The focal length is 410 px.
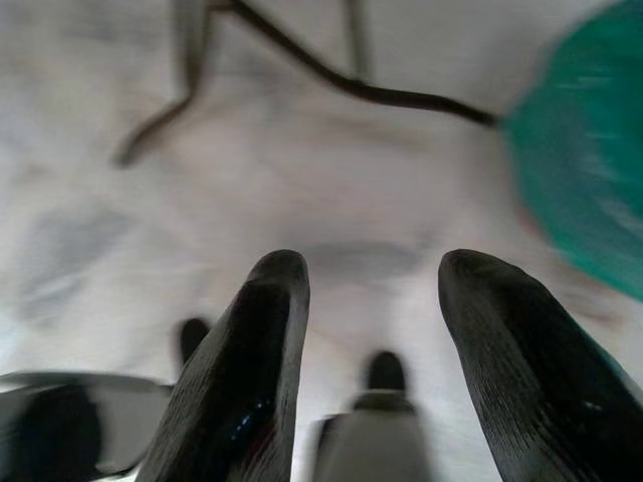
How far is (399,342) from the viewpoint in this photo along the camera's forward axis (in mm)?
591

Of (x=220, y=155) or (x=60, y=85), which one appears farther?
(x=60, y=85)

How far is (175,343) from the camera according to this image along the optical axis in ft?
2.13

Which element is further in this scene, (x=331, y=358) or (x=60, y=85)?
(x=60, y=85)

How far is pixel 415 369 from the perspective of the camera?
581 millimetres

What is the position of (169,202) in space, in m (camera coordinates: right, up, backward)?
(-0.275, 0.066, -0.726)

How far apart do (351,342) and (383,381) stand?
2.76 inches

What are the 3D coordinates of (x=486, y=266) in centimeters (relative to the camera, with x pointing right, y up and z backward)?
(3.4, -0.6, -8.3)

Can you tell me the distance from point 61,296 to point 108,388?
0.45m

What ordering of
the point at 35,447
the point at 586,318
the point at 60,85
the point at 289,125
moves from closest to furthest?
the point at 35,447, the point at 586,318, the point at 289,125, the point at 60,85

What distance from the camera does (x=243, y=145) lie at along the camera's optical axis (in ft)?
2.37

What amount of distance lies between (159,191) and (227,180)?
13.1 centimetres

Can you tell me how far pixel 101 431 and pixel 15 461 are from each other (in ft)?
0.22

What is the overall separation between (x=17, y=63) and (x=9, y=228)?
34.6cm

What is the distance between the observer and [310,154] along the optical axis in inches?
27.68

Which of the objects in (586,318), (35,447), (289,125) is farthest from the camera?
(289,125)

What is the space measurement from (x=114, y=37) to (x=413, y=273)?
73.8 centimetres

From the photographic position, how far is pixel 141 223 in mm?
726

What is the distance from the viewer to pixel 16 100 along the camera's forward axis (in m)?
0.81

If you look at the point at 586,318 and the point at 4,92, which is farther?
the point at 4,92

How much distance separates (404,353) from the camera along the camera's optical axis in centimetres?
58.7

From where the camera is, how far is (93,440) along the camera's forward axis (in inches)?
13.08

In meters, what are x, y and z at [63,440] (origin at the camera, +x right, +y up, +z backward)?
(-0.202, -0.156, -0.315)
